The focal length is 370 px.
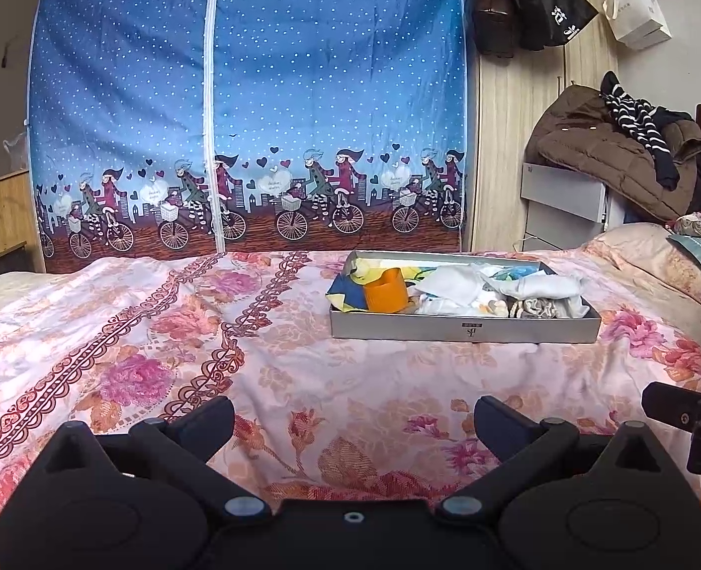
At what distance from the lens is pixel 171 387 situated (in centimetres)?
31.7

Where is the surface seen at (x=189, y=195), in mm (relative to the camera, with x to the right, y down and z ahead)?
(-468, -266, 993)

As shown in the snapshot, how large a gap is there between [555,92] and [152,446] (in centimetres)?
146.5

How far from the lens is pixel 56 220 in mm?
944

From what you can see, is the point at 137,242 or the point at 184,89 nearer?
the point at 184,89

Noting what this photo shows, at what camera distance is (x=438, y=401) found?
0.318 meters

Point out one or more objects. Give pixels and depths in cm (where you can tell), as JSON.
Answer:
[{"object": "pink flowered bedspread", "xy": [151, 345], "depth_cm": 37.4}, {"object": "blue fabric wardrobe", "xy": [251, 116], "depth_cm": 95.1}, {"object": "wooden stand", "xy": [2, 216]}, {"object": "shallow grey box", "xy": [465, 328], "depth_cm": 40.9}]

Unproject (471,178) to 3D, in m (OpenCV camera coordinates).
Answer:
(0.409, -0.367, 1.183)

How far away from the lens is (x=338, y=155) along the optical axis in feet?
3.425

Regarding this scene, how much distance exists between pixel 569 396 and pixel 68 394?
0.504m

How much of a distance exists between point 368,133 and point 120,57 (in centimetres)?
82.1

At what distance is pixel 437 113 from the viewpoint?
1.070 m

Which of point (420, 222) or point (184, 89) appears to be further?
point (420, 222)

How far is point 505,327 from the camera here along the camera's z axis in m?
0.404

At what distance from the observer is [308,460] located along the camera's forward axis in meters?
0.258

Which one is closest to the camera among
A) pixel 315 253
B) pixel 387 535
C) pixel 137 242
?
pixel 387 535

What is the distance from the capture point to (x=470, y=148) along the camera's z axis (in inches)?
45.00

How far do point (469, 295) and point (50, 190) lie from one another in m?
1.280
